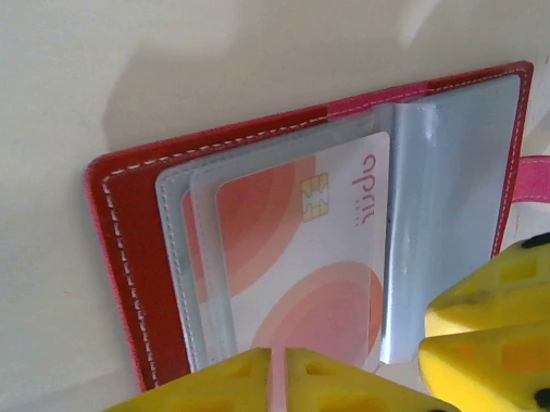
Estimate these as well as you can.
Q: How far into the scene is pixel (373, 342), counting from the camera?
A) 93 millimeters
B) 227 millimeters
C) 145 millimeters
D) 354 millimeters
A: C
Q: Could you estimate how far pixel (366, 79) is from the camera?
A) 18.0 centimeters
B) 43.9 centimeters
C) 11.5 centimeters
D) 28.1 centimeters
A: C
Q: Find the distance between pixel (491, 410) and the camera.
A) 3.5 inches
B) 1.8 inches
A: A
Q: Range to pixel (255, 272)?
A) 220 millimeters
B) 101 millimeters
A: B
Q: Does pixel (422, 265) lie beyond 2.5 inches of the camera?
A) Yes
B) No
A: A
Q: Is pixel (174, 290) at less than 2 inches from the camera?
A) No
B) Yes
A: A
